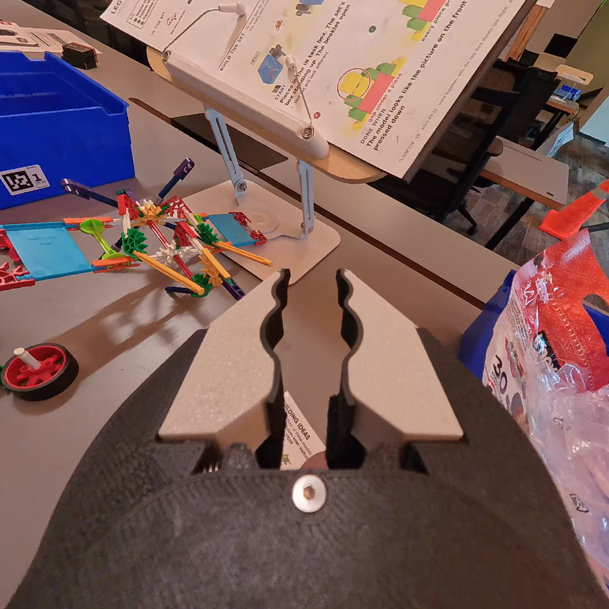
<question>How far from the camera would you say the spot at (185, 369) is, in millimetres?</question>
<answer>79 mm.</answer>
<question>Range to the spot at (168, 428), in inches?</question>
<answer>It's 2.6 in away.</answer>
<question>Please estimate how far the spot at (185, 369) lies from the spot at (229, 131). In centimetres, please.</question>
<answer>It comes to 68.7 cm.</answer>
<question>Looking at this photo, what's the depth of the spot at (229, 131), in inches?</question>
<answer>Roughly 24.5 in.</answer>
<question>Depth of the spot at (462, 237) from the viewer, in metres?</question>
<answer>It's roughly 0.524 m from the lens.</answer>
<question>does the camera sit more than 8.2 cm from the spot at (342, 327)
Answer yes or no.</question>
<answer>yes</answer>
